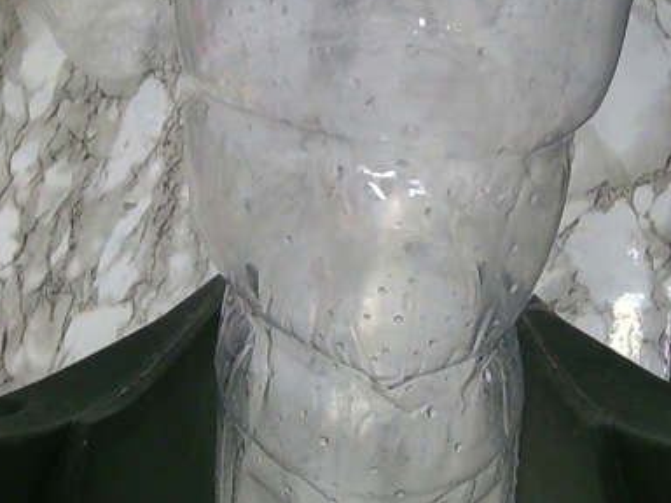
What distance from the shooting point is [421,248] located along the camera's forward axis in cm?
8.2

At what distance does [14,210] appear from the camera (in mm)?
372

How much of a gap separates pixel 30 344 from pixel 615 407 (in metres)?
0.316

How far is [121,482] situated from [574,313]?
26.5 cm

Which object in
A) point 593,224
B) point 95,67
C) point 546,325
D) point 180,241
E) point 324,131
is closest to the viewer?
point 324,131

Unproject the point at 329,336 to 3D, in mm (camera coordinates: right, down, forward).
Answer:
(-1, 10, 86)

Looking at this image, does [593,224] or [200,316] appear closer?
[200,316]

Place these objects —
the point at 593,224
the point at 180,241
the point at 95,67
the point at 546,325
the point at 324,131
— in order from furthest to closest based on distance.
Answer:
the point at 95,67 → the point at 180,241 → the point at 593,224 → the point at 546,325 → the point at 324,131

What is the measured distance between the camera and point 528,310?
112 mm

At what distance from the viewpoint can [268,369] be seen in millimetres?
93

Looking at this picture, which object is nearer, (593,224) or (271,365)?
(271,365)

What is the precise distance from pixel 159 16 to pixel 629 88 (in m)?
0.273

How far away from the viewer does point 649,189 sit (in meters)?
0.334

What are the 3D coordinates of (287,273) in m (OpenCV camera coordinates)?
(-0.006, 0.003, 0.088)

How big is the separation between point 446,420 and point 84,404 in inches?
1.74

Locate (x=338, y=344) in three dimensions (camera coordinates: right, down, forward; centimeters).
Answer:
(0.0, 1.1, 8.6)

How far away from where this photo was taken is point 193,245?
35.1 centimetres

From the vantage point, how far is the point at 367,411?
89 mm

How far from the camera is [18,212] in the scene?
37.1 cm

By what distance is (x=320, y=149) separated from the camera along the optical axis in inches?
3.29

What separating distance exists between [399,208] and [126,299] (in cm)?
28.3

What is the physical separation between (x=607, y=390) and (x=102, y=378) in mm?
63

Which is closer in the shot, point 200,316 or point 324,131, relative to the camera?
point 324,131
